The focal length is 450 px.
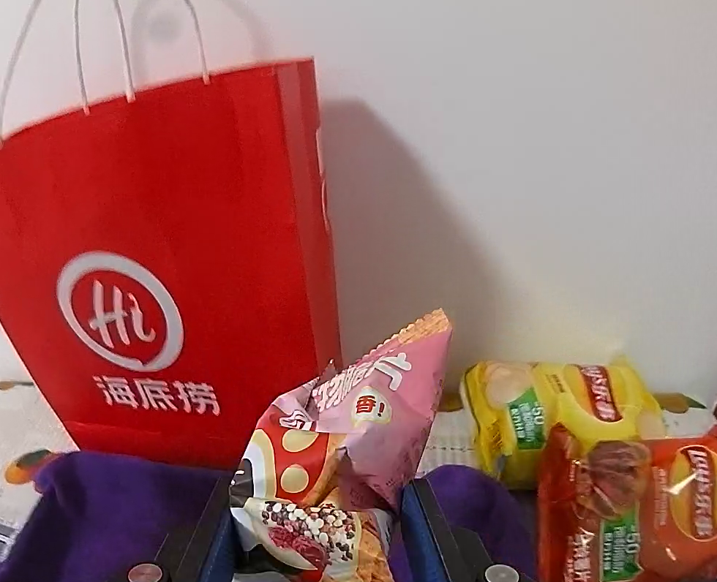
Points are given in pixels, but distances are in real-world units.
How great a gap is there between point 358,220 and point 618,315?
0.824 feet

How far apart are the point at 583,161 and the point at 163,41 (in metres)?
0.31

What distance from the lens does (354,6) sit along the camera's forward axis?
25.7 centimetres

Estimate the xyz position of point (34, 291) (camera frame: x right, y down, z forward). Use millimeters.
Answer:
(-195, -9, 223)

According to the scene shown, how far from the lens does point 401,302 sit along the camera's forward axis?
36.7 centimetres

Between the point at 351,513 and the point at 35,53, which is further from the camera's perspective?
the point at 35,53

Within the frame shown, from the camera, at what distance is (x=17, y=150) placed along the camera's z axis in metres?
0.18

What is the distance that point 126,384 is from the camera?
0.860 feet

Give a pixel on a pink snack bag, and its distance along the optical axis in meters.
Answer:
[352,455], 0.100 meters

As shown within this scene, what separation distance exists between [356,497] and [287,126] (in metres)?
0.15

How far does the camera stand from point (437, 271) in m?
0.35

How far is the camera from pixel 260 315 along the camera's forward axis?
22.9 cm

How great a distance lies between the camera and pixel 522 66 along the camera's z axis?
10.72 inches

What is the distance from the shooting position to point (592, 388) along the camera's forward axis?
30.4cm

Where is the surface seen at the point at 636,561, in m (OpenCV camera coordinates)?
(0.173, 0.150, 0.195)

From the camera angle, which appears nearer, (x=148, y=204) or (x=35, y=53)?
(x=148, y=204)

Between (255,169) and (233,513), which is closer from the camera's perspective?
(233,513)

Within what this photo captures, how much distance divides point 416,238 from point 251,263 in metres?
0.16
